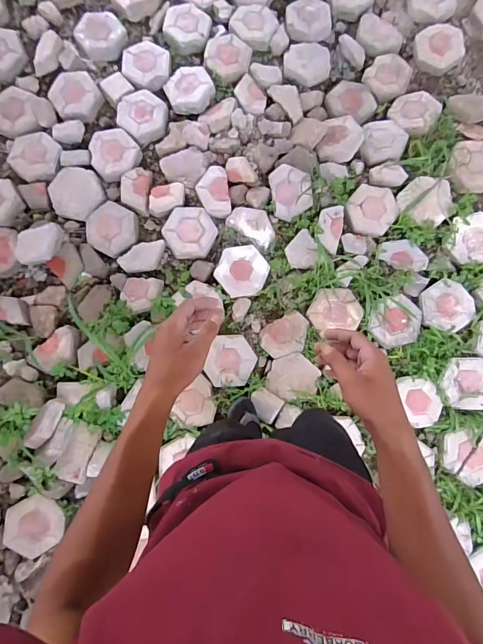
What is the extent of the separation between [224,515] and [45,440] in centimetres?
127.8

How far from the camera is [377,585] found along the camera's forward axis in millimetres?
249

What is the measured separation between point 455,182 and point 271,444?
1.448m

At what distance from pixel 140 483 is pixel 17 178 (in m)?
1.769

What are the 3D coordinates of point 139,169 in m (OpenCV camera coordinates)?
(-0.427, -0.636, 1.648)

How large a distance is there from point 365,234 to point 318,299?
33.7 centimetres

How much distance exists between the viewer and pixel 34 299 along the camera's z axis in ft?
5.090

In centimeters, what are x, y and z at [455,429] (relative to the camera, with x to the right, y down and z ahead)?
(81.5, 41.1, 139.1)

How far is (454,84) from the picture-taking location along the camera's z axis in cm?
168.5

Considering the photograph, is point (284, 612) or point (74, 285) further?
point (74, 285)

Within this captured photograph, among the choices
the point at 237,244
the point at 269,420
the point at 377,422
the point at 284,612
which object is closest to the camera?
the point at 284,612

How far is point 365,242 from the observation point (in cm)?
153.0

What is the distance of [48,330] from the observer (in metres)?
1.517

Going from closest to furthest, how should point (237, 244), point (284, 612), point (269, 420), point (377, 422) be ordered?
point (284, 612) < point (377, 422) < point (269, 420) < point (237, 244)

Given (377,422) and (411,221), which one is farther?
(411,221)

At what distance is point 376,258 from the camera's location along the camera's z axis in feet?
4.994

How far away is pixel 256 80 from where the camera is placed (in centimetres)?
171.0

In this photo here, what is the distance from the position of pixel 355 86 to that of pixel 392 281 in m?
0.892

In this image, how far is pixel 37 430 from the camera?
1355 millimetres

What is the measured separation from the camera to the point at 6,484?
1.390 m

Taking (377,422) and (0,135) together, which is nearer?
(377,422)

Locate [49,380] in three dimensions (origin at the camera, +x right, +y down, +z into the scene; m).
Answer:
(-0.741, 0.231, 1.475)

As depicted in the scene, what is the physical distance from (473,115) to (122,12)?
1582 mm
